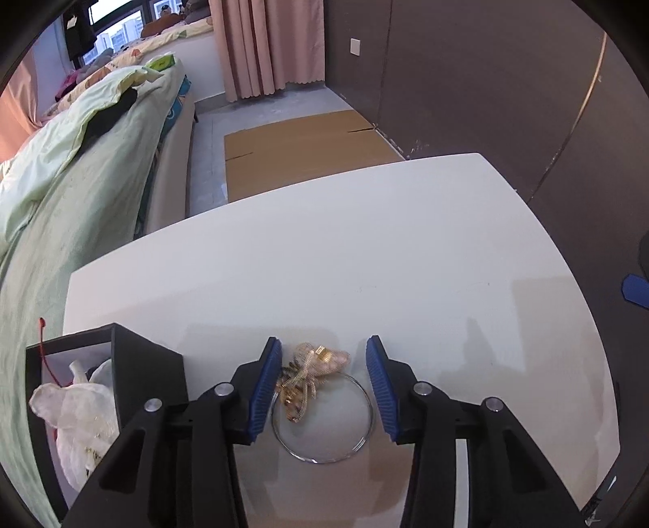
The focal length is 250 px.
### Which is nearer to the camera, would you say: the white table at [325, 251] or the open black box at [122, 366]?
open black box

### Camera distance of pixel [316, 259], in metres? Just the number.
0.154

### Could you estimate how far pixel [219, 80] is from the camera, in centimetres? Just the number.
104.9

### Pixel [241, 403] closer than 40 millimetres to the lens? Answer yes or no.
no

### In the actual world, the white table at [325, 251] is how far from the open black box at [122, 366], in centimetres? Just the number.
12.8

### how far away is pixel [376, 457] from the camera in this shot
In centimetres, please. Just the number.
10.1

